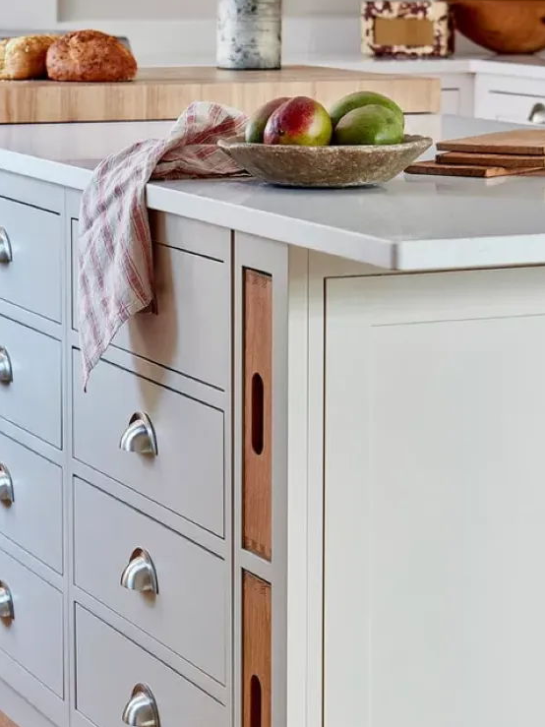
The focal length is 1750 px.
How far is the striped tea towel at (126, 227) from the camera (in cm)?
207.0
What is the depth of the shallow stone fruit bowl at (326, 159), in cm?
196.0
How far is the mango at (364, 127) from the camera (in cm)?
198.5
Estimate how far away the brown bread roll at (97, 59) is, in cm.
287.1
